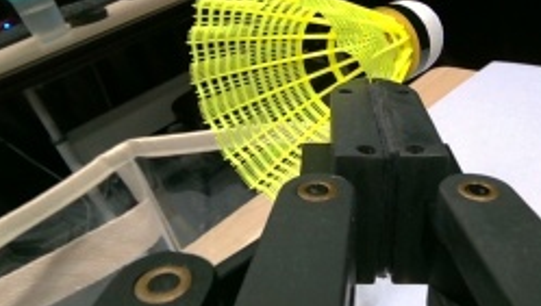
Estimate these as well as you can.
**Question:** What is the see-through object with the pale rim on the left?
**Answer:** a clear-sided container

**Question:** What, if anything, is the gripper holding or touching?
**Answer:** The gripper appears to be holding a yellow shuttlecock by its mesh skirt.

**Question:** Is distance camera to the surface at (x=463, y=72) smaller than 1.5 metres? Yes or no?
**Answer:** Yes

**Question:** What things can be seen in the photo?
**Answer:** shuttlecock, black gripper, clear-sided container, white sheet, table

